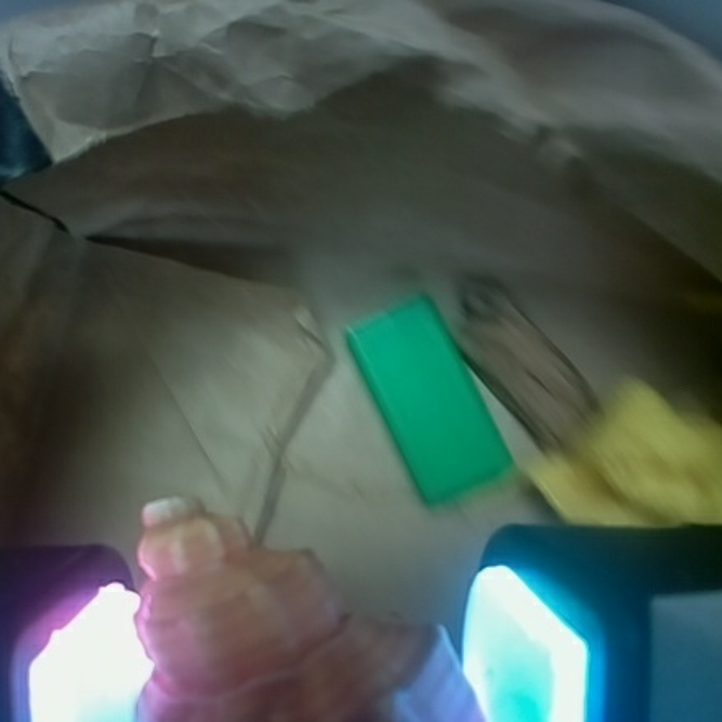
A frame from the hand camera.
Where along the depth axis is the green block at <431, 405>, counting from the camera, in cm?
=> Looking through the camera, the green block at <431, 405> is about 16.9 centimetres away.
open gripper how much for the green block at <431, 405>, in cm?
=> The green block at <431, 405> has a width of 3.0 centimetres.
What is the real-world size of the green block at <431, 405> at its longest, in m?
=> Tip to tip, the green block at <431, 405> measures about 0.061 metres.
